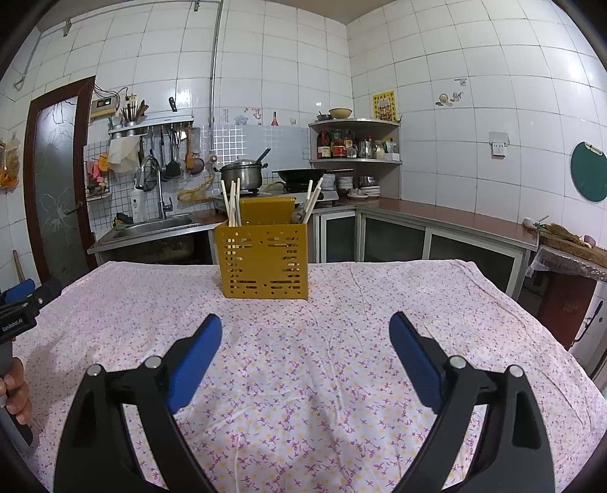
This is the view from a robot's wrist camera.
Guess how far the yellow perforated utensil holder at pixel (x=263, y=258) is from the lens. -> 37 cm
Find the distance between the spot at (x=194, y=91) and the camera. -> 121 cm
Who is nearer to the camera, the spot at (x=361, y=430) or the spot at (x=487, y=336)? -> The spot at (x=361, y=430)
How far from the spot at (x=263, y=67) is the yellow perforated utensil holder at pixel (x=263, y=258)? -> 179 cm
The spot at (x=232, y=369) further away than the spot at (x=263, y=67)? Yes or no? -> No
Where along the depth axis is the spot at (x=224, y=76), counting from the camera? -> 128 cm
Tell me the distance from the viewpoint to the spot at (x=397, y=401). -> 18 cm
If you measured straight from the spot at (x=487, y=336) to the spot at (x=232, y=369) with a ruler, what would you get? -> 34 cm
